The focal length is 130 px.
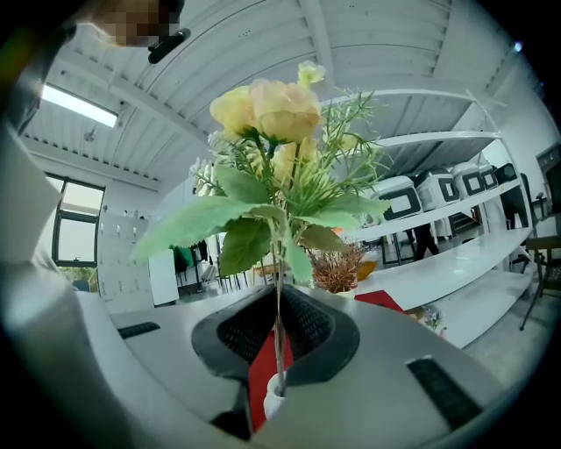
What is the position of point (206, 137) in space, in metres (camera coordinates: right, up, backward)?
(-1.163, 1.310, -1.692)

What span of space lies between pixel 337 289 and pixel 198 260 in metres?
3.339

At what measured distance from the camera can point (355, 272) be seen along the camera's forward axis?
35.7cm

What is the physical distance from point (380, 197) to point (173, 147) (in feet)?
8.957

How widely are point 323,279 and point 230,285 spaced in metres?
3.457

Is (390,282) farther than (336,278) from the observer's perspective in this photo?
Yes

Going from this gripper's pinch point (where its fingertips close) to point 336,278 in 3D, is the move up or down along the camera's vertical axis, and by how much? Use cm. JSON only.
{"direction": "down", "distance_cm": 12.2}

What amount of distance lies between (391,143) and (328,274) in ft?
2.400

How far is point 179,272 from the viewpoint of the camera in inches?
94.40

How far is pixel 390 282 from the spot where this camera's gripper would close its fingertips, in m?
0.930

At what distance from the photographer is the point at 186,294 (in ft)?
7.858

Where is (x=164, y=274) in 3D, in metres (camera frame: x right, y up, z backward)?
(-2.081, -0.948, -1.809)

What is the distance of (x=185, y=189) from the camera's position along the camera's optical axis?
10.134ft

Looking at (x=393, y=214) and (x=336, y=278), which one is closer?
(x=336, y=278)

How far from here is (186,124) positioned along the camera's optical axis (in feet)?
4.450

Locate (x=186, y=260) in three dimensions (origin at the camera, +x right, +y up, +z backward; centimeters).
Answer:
(-216.6, -87.4, -258.0)

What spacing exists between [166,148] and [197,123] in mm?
720

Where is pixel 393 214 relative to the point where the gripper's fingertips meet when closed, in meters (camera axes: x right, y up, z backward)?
(0.606, 0.092, -0.482)

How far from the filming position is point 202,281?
2954 millimetres

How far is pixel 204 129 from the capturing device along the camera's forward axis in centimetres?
160.3

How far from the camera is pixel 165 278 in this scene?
5.933ft

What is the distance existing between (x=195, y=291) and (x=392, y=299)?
358.7 cm

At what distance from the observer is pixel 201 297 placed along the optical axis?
2.430 m
